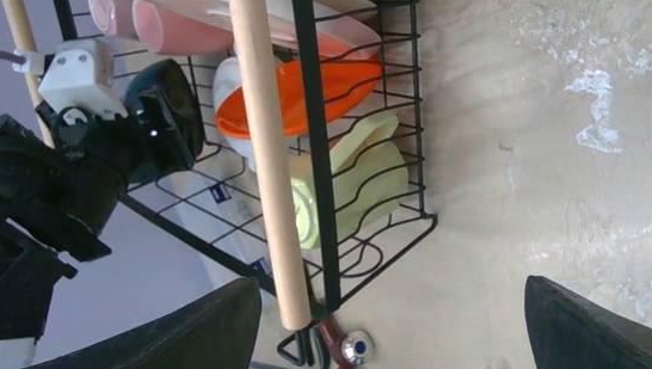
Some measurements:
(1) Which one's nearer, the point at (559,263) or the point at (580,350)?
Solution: point at (580,350)
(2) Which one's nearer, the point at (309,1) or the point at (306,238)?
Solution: point at (309,1)
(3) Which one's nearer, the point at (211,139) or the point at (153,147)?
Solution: point at (153,147)
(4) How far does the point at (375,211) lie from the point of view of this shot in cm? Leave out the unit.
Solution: 44.0
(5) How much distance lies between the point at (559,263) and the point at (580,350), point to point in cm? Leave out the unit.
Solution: 33.4
